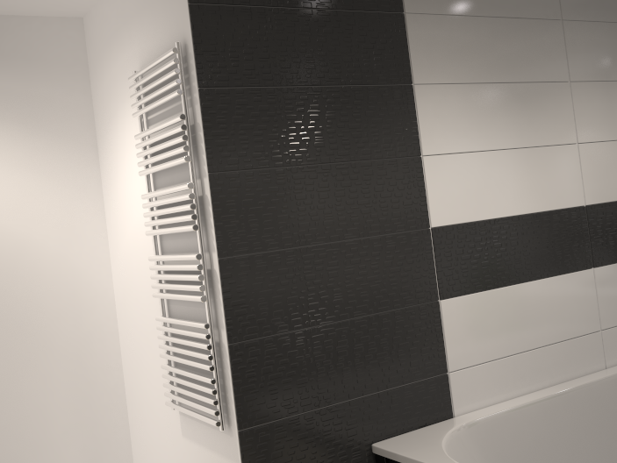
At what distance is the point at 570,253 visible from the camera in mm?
3377

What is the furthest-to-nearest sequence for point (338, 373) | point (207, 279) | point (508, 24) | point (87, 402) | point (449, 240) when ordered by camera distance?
point (87, 402) > point (508, 24) > point (449, 240) > point (338, 373) > point (207, 279)

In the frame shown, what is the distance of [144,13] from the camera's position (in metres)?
2.87

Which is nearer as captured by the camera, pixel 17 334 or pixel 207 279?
pixel 207 279

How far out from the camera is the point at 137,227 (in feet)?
10.5

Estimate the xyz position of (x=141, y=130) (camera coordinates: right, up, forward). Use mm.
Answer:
(-631, 384, 2944)

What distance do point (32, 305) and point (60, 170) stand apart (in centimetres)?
60

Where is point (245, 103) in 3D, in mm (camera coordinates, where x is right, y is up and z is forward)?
(-212, 433, 2606)

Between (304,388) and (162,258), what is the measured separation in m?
0.69

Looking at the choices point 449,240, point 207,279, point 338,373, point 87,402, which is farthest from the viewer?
point 87,402

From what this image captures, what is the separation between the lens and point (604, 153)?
3524 millimetres

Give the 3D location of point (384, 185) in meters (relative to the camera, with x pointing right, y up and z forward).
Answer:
(0.28, 0.17, 2.88)

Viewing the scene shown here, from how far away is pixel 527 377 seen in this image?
3.21 meters

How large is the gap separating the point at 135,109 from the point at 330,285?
3.48ft

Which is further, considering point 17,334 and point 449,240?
point 17,334

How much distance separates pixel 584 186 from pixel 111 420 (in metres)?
2.36

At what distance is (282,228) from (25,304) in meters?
1.36

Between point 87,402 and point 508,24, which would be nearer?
point 508,24

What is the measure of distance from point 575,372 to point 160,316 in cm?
177

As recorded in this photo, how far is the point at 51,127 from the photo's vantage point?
345 centimetres

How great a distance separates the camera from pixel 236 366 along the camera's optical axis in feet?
8.37

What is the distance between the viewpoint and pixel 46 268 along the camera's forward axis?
342 centimetres

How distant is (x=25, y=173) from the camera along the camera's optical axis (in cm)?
339
